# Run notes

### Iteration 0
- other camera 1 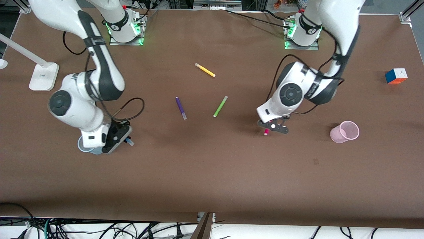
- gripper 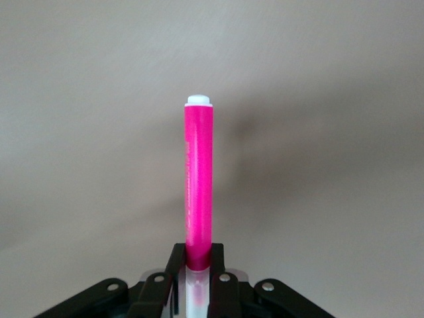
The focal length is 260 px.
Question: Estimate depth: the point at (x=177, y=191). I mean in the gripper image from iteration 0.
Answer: From the lens, the point at (x=177, y=191) is about 25.4 cm away.

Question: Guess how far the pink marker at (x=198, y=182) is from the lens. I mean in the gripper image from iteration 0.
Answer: The pink marker at (x=198, y=182) sits 12.9 cm from the camera.


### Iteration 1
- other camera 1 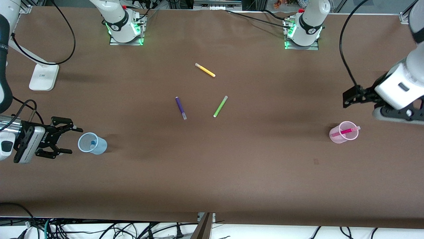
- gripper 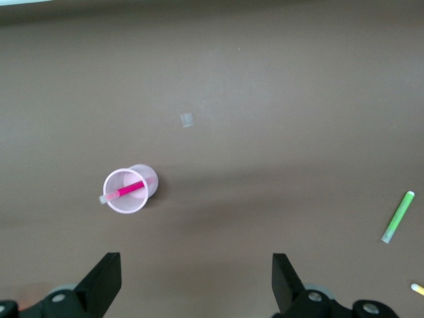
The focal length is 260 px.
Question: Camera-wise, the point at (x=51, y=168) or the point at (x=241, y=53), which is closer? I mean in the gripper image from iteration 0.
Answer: Of the point at (x=51, y=168) and the point at (x=241, y=53), the one in front from the camera's view is the point at (x=241, y=53).

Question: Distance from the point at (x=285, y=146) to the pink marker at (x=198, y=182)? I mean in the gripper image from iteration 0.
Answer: A string stretched from the pink marker at (x=198, y=182) to the point at (x=285, y=146) would measure 13.3 cm.

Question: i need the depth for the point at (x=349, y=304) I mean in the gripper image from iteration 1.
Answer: The point at (x=349, y=304) has a depth from the camera of 63.0 cm.

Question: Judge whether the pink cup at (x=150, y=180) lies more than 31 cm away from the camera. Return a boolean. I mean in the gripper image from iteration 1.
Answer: True

